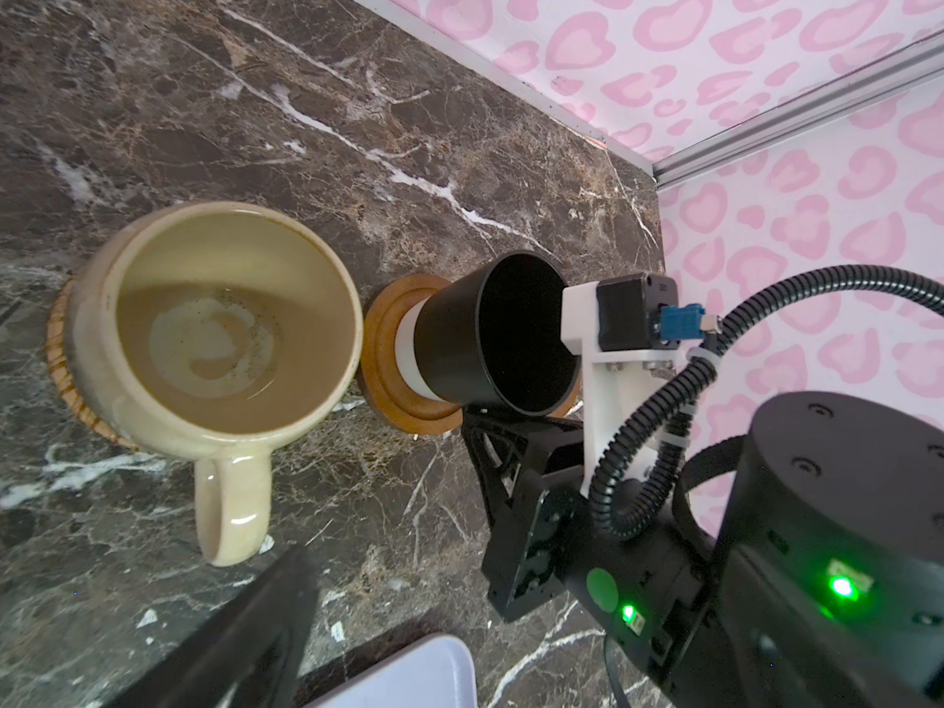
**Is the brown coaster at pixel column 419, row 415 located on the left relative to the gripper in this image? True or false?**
True

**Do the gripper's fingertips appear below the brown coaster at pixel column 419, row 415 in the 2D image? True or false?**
True.

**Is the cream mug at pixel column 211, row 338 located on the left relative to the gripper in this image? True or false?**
True

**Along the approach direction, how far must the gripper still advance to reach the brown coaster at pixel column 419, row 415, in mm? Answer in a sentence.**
Along the gripper's pointing direction, the brown coaster at pixel column 419, row 415 lies ahead of the fingertips by 183 mm.

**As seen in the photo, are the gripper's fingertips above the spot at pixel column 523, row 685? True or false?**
True.

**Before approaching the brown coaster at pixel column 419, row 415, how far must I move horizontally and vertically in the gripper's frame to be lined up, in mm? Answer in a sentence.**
The alignment correction needed for the brown coaster at pixel column 419, row 415 in the gripper frame is 65 mm left and 100 mm down.

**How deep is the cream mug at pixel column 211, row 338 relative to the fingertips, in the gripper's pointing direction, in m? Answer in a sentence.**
The approach-axis offset between the TCP and the cream mug at pixel column 211, row 338 is 0.138 m.

